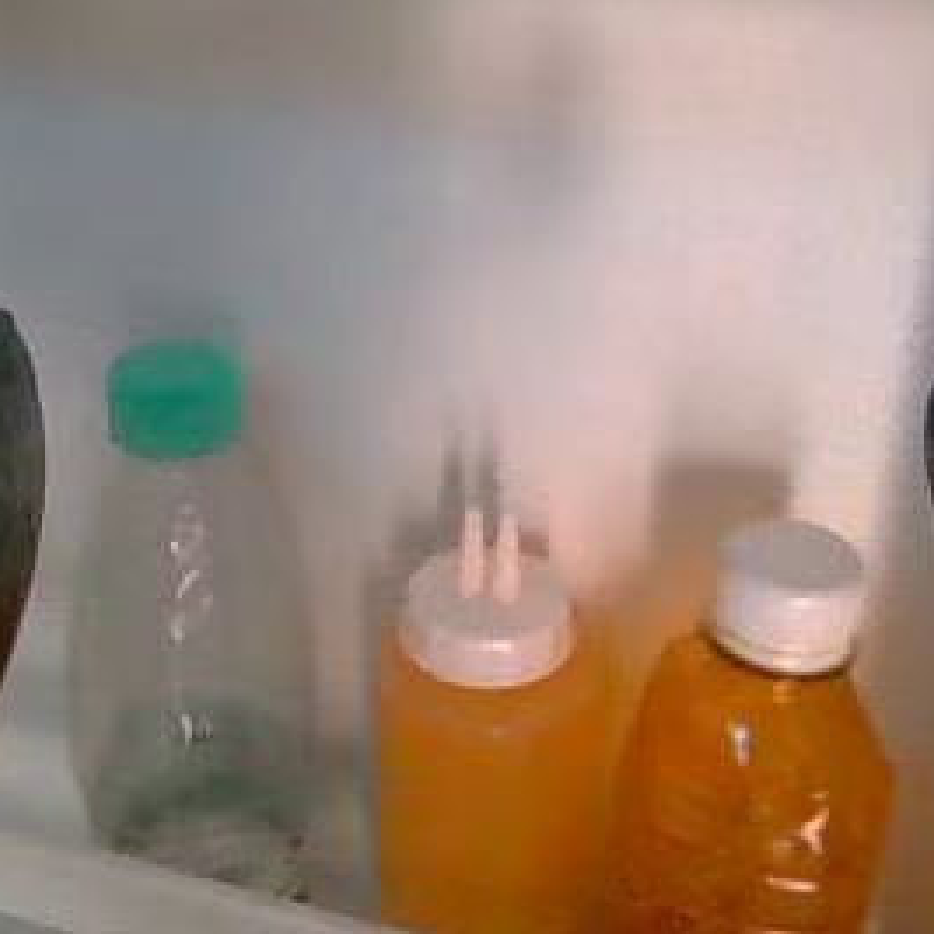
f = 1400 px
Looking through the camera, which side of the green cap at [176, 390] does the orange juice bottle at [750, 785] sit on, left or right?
right
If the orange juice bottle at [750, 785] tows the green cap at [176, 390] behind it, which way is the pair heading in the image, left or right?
right
